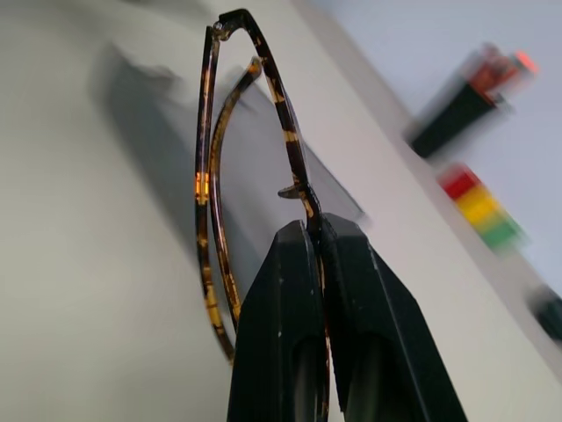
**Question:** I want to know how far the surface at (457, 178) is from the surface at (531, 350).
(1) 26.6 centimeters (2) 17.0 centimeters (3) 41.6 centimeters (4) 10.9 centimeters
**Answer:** (1)

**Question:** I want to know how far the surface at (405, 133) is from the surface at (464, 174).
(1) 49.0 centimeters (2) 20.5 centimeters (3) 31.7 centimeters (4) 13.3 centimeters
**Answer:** (4)

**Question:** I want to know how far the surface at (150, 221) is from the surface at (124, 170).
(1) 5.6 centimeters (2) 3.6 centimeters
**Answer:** (2)

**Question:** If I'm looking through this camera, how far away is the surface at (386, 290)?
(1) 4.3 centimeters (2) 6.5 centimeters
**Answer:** (2)

